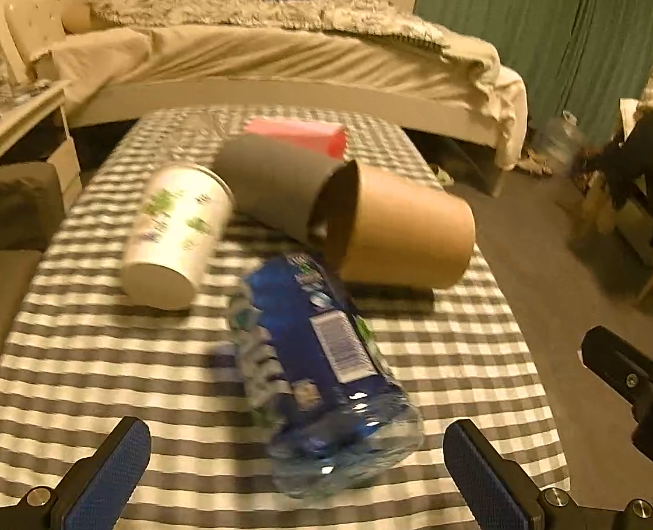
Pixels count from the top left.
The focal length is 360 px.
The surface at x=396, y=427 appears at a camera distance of 129 mm.
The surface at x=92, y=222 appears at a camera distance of 278 mm.
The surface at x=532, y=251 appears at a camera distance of 1340 mm.
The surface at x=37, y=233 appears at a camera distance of 518 mm.
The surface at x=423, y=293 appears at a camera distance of 275 mm.
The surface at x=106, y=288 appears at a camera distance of 228 mm.
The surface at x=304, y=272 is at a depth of 177 mm.
